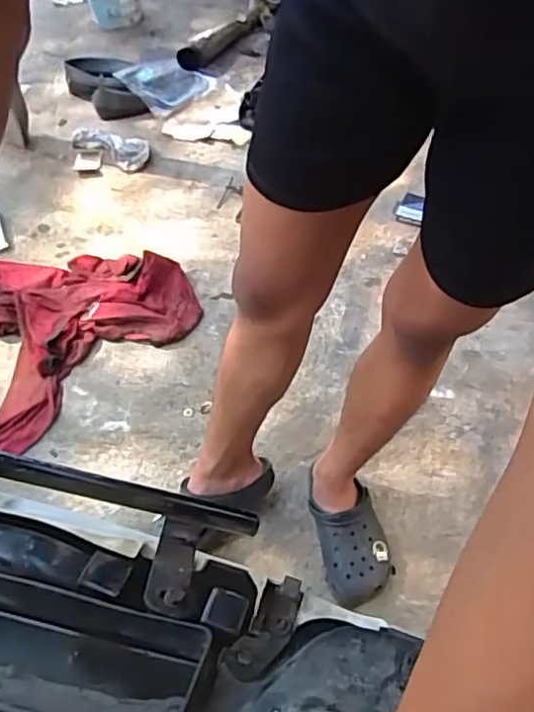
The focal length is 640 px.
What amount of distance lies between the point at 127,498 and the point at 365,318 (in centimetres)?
109.3

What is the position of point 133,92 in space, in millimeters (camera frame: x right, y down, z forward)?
(-427, -844, 2131)

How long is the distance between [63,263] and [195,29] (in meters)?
1.272

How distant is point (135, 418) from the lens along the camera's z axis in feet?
4.376

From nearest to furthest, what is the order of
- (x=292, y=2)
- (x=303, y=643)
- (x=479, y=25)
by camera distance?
1. (x=303, y=643)
2. (x=479, y=25)
3. (x=292, y=2)

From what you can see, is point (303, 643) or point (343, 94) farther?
point (343, 94)

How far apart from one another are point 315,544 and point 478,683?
97.4 cm

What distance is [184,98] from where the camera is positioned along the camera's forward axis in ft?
7.149

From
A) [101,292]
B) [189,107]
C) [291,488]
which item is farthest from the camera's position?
[189,107]

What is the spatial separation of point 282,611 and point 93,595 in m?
0.128

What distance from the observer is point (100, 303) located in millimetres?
1533

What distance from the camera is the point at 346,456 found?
41.21 inches

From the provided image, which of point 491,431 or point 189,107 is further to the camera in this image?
point 189,107

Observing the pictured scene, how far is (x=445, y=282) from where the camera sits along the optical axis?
631mm

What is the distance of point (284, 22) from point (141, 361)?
3.141 feet

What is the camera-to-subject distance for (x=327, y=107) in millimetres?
589

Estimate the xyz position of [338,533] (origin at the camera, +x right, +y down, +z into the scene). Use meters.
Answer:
(0.124, 0.306, 1.070)

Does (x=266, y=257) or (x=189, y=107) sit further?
(x=189, y=107)

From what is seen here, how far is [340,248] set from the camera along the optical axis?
0.706 meters

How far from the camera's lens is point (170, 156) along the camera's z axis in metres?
1.989

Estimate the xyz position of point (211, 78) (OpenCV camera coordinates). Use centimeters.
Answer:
(-18.6, -94.1, 224.5)

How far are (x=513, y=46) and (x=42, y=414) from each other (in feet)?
3.792

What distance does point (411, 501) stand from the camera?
45.52 inches
